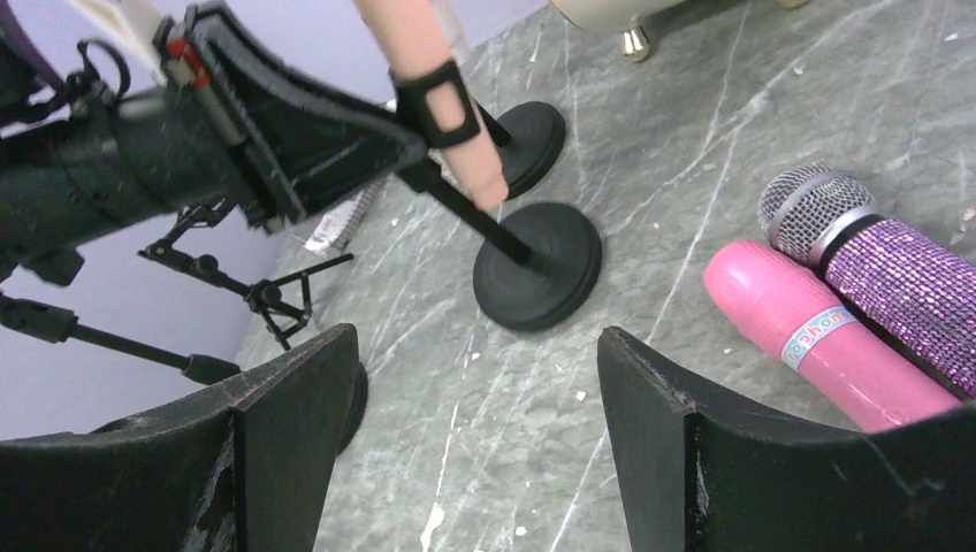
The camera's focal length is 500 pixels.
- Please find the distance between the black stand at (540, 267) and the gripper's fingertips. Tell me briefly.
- That's about 247 millimetres.
